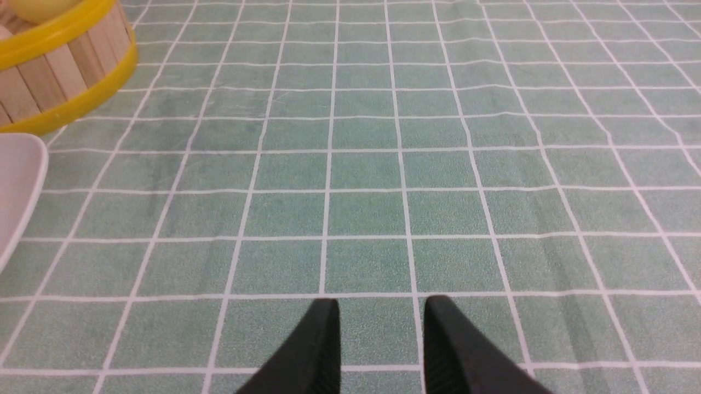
The camera sees the point at (x=552, y=303) at a depth of 10 inches.
Along the camera's viewing axis, the point at (x=358, y=180) is 12 inches out.
In this image, the depth of the point at (x=473, y=256) is roughly 11 inches.
Comparing the point at (x=28, y=208) with the point at (x=549, y=178), the object at greater depth is the point at (x=549, y=178).
Measured from the camera, the point at (x=632, y=72) is 16 inches away.
The z-distance from the camera to the point at (x=220, y=98) is 15 inches.
